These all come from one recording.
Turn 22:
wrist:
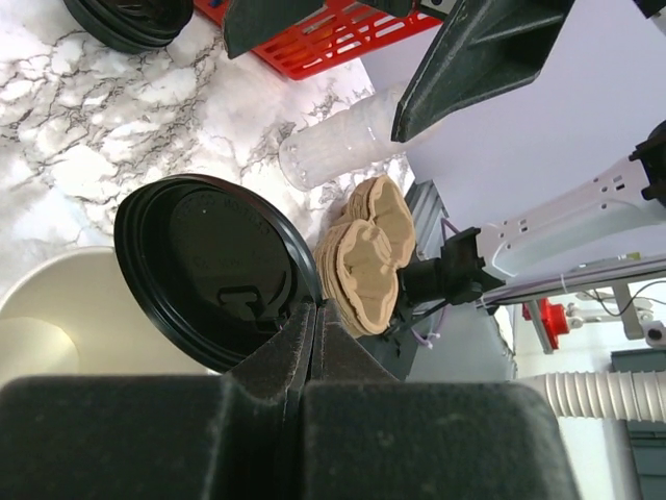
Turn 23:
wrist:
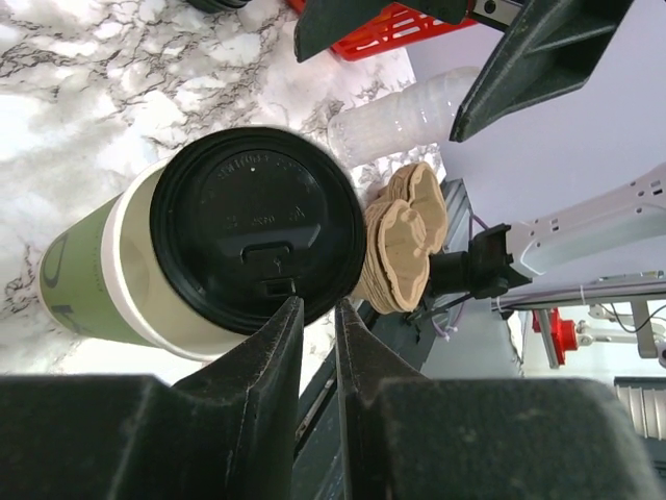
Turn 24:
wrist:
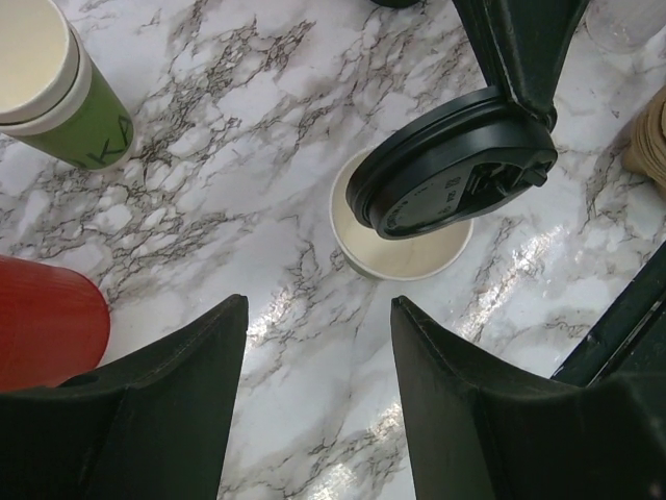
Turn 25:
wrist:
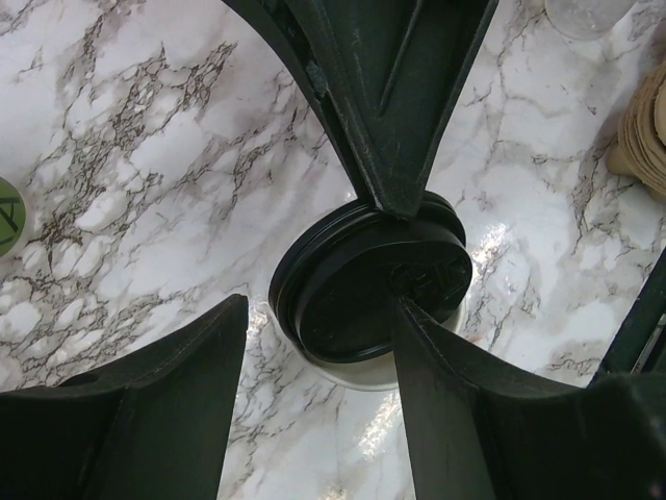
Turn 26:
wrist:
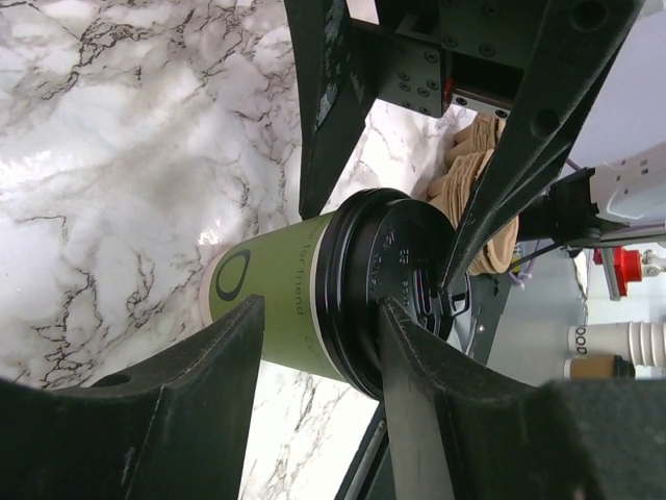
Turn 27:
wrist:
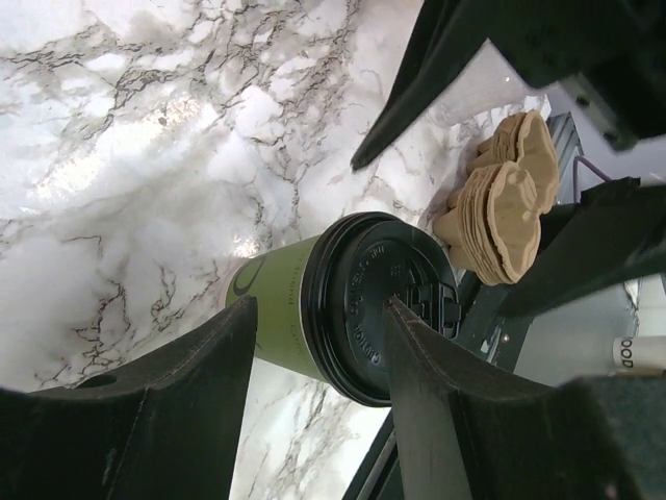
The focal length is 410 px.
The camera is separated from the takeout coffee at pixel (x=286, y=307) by 18cm.
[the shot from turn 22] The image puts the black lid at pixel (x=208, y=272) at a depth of 17cm.
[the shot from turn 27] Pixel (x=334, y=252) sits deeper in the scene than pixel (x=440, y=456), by 10cm.
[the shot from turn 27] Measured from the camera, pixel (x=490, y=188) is 37cm away.
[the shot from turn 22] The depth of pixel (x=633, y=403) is 71cm.
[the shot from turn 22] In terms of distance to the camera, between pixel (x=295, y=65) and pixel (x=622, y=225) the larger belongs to pixel (x=295, y=65).
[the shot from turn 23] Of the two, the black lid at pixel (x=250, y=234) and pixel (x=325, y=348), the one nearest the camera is the black lid at pixel (x=250, y=234).
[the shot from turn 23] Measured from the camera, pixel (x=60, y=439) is 3cm away.
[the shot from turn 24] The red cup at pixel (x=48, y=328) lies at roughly 25cm from the camera.
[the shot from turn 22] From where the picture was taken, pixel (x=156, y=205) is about 16cm away.
